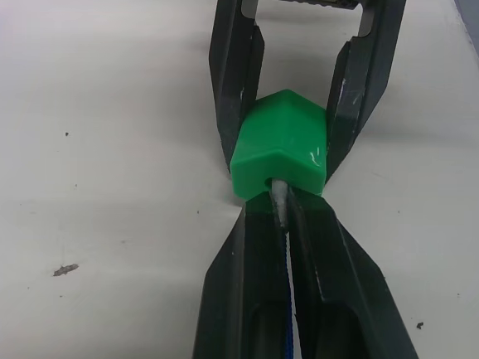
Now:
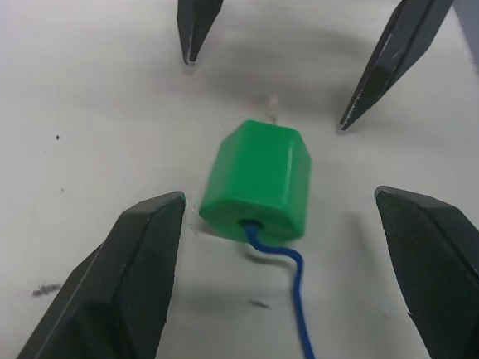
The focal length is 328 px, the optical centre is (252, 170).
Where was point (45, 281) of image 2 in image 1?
[63, 263]
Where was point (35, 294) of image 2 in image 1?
[55, 274]
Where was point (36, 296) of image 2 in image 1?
[56, 276]
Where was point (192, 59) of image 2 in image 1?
moved
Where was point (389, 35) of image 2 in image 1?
moved
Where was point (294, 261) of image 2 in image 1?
moved
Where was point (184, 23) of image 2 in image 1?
moved
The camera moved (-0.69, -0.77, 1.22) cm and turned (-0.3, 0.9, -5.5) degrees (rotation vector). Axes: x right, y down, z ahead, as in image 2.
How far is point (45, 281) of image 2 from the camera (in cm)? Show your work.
In image 1: (63, 263)
Lens distortion: small
Without the rotation = (63, 263) rotated by (0.3, -0.9, 5.5) degrees = (48, 243)
Shift in y = 243 - 281 = -38 px
Pixels from centre = 243 - 170 = 73 px
Depth = (focal length · move down - pixels from centre · move ahead) / shift = (328 · (-0.77) - 73 · 1.22) / (-38) = (-252.56 - 89.06) / (-38) = -341.62 / (-38) = 9.0 cm
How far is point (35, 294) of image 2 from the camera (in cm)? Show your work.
In image 1: (55, 274)
Lens distortion: small
Without the rotation = (55, 274) rotated by (0.3, -0.9, 5.5) degrees = (39, 253)
Shift in y = 253 - 294 = -41 px
Pixels from centre = 253 - 170 = 83 px
Depth = (focal length · move down - pixels from centre · move ahead) / shift = (328 · (-0.77) - 83 · 1.22) / (-41) = (-252.56 - 101.26) / (-41) = -353.82 / (-41) = 8.6 cm
